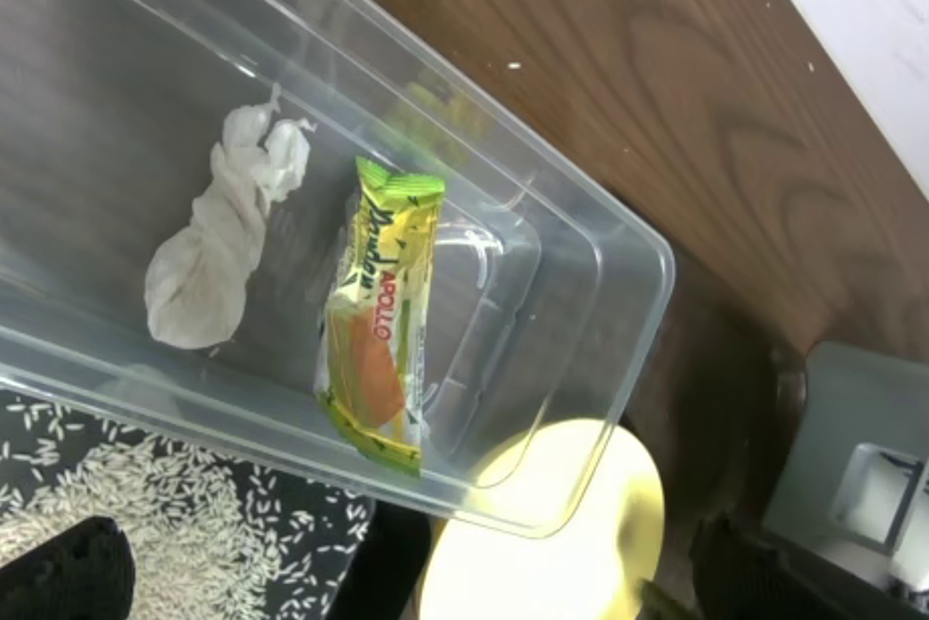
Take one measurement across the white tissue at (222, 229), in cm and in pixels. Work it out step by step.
Real size ≈ 10.1 cm
Opposite edges: (173, 344), (276, 105)
Size in pixels = √((276 - 173)² + (344 - 105)²) = 260 px
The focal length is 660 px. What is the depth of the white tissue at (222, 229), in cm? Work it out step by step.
Distance from the camera = focal length × real size / size in pixels = 660 × 10.1 / 260 = 25.6 cm
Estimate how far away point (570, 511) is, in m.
0.260
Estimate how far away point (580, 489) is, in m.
0.263
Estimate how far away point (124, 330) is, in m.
0.262
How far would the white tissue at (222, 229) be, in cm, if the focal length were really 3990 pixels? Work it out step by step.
Distance from the camera = focal length × real size / size in pixels = 3990 × 10.1 / 260 = 155.0 cm
